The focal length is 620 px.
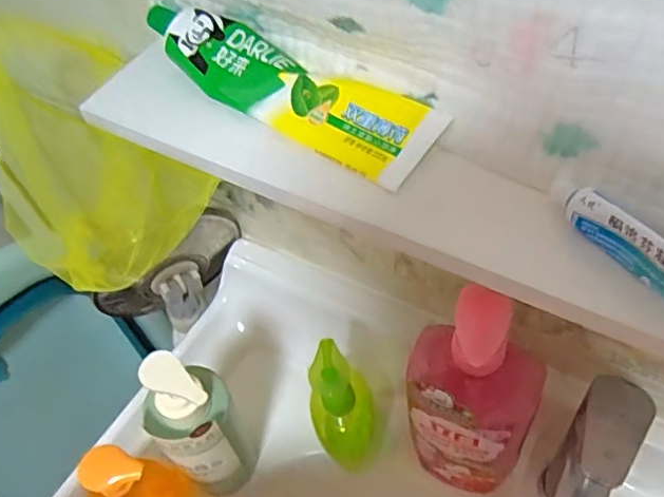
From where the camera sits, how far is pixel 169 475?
21.44 inches

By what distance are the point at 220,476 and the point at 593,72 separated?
43.5 centimetres

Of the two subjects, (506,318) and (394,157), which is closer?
(394,157)

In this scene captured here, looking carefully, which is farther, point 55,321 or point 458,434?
point 55,321

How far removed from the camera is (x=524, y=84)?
30.1 centimetres

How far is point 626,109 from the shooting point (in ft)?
0.91

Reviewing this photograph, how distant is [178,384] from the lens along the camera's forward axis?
43.9cm

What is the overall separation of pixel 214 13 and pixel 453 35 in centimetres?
16.5

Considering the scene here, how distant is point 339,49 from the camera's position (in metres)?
0.36

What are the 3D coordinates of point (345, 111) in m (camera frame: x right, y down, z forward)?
(0.008, -0.078, 0.352)

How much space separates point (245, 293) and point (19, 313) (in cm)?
34.9

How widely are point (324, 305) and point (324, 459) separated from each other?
15.2 centimetres

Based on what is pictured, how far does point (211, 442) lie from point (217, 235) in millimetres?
250

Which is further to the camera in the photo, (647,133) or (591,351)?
(591,351)

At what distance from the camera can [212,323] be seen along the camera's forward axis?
678 mm

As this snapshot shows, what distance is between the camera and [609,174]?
0.30 meters

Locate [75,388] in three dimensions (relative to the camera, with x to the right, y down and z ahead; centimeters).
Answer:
(-42.0, 23.0, 103.1)

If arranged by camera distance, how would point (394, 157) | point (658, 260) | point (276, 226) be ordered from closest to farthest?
point (658, 260)
point (394, 157)
point (276, 226)

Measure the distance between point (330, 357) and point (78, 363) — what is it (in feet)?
2.19

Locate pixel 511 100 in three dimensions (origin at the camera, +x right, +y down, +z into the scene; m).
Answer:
(0.091, -0.075, 0.313)

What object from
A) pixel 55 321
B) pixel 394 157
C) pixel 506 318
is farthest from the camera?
pixel 55 321

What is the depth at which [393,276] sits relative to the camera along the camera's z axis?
0.58 meters

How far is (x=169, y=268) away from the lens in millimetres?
633
